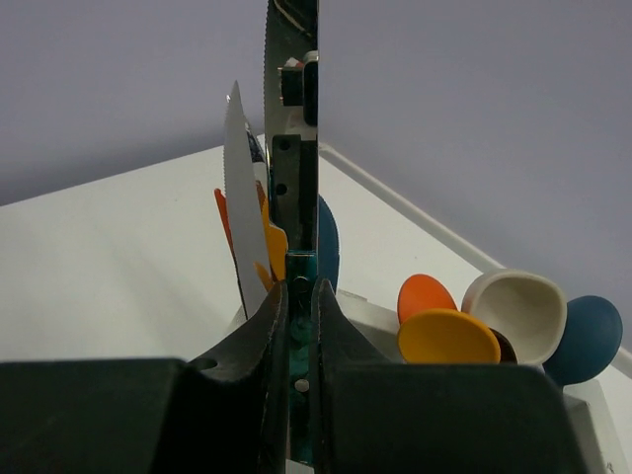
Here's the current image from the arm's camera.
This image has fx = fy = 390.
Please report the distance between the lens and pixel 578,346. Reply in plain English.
The scene depth at pixel 578,346 is 172 mm.
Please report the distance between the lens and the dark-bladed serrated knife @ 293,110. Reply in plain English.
The scene depth at the dark-bladed serrated knife @ 293,110 is 124 mm.
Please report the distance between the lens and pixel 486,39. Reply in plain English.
The scene depth at pixel 486,39 is 396 mm.
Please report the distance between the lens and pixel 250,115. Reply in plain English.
The scene depth at pixel 250,115 is 584 mm.
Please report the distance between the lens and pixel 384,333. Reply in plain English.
The scene depth at pixel 384,333 is 197 mm.
